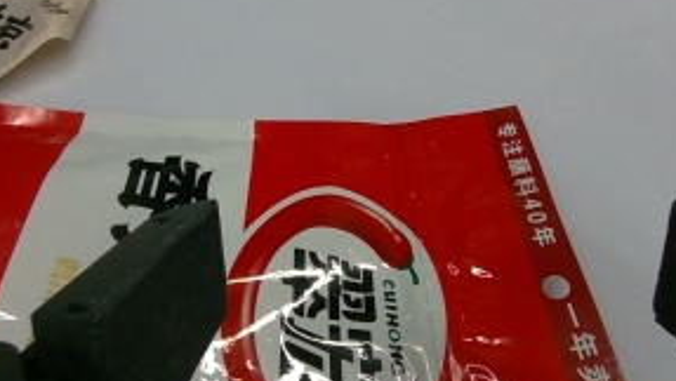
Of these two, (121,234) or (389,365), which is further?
(121,234)

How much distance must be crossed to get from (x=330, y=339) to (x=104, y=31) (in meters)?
0.166

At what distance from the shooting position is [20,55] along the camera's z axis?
8.00 inches

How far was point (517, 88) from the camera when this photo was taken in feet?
0.705

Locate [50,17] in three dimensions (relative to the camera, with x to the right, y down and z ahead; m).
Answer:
(-0.111, -0.068, 0.213)

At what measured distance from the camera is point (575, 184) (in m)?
0.184

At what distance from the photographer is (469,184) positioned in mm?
174

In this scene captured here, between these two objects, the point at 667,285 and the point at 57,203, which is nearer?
the point at 667,285

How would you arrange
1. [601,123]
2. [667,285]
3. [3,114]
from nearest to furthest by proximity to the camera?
1. [667,285]
2. [3,114]
3. [601,123]

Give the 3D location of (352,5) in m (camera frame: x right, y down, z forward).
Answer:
(0.007, -0.089, 0.246)

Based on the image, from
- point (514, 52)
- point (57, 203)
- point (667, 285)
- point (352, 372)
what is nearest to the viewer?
point (667, 285)

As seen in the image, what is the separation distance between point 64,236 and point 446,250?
0.360 ft

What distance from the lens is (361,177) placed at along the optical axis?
0.179 meters

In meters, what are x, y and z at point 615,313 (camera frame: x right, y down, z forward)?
(0.089, 0.040, 0.154)

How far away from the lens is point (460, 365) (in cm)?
13.4

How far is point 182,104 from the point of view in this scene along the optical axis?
20.1cm

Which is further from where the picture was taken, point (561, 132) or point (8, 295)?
point (561, 132)

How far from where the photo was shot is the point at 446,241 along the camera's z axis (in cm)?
16.1

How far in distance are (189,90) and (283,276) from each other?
93 millimetres

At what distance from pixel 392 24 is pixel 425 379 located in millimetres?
165

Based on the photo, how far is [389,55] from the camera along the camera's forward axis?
22.5 centimetres

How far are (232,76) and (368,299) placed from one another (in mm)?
112

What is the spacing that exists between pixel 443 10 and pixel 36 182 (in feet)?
0.609
